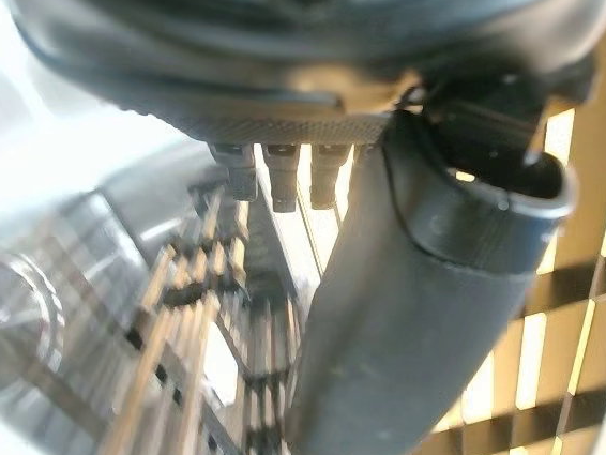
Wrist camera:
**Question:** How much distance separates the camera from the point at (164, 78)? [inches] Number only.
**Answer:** 2.3

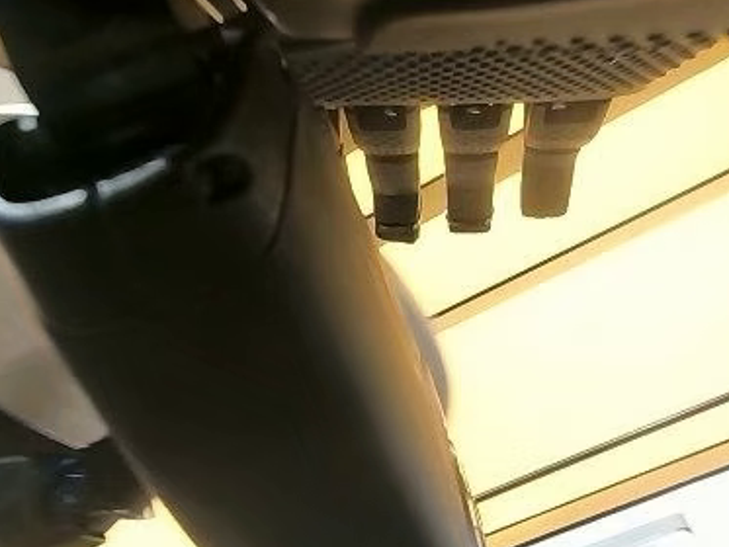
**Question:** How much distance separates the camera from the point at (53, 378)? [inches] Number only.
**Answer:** 9.2

